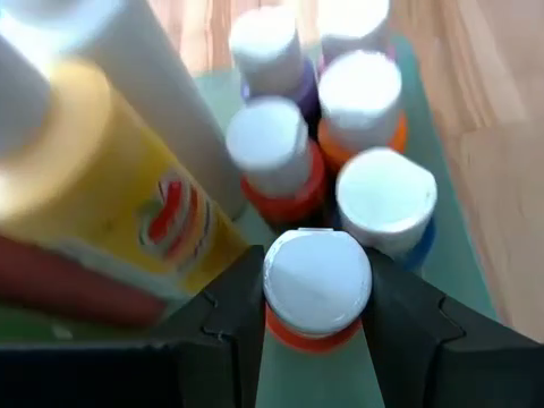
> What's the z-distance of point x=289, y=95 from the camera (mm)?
150 millimeters
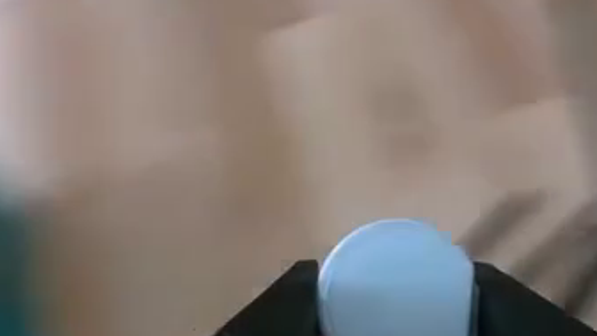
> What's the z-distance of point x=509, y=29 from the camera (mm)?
311 millimeters
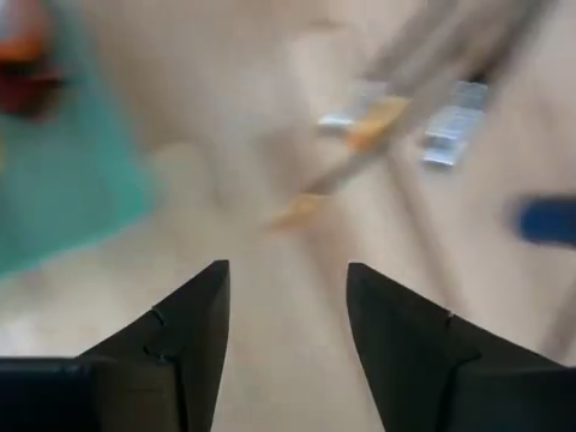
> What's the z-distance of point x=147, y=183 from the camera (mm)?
270 millimeters
